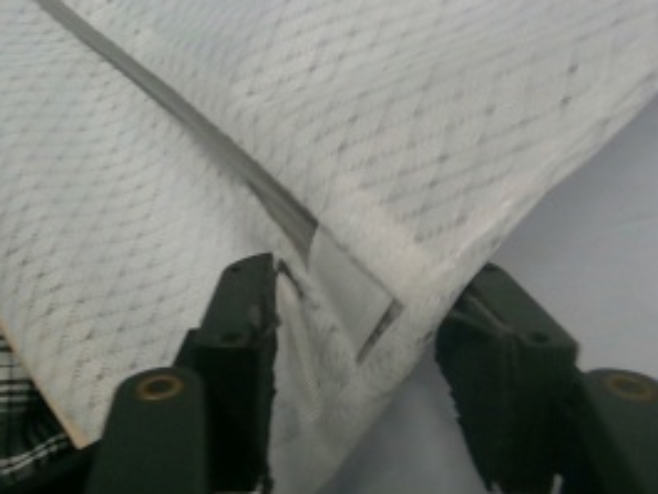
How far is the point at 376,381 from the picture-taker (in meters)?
0.100

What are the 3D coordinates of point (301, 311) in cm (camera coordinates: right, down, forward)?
(-0.6, 1.5, 12.1)

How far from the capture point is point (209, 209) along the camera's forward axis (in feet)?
0.515

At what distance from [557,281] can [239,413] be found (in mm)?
86

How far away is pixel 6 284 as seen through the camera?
0.166m

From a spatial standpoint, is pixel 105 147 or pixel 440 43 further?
pixel 105 147

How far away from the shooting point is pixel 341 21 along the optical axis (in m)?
0.151

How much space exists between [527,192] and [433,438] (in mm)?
62

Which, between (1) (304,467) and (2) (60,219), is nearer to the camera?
(1) (304,467)

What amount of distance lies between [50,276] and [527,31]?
5.72 inches

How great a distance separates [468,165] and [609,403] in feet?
0.178

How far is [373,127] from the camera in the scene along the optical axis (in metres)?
0.124

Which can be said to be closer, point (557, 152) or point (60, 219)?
point (557, 152)

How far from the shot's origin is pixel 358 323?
10.5 cm

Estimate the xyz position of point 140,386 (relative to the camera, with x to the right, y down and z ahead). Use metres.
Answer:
(-0.025, 0.018, 0.069)

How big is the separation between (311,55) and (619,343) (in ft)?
0.345

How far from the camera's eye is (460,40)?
0.422 ft

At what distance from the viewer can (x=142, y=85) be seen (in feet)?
0.590

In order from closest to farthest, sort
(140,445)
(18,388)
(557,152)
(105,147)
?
(140,445) → (557,152) → (105,147) → (18,388)

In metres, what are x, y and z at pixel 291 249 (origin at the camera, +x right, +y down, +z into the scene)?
(-0.009, 0.001, 0.132)

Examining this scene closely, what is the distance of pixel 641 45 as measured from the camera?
0.104 meters

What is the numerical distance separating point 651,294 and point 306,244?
79mm

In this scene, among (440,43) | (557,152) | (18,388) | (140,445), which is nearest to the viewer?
(140,445)
